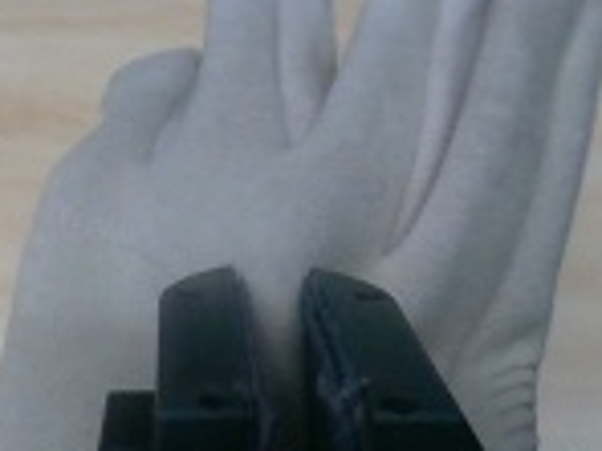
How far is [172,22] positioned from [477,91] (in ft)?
0.63

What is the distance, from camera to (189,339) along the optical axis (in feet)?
0.29

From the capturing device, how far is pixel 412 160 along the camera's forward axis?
0.13 meters

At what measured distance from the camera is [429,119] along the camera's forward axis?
139 mm

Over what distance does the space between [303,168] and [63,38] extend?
202mm

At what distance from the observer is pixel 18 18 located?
0.31 meters

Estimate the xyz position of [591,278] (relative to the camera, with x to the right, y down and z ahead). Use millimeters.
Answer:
(73, 14, 236)

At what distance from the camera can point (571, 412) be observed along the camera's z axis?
0.21 meters

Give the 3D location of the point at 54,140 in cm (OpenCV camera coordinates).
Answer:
(-7.7, -2.7, 27.0)

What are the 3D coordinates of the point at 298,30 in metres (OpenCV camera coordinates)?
(-0.001, -0.034, 0.160)

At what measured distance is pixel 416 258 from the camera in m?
0.13

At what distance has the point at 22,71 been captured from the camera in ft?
0.96

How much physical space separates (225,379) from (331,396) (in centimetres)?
1.2

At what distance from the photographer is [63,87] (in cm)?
28.8

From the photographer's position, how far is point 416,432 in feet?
0.25
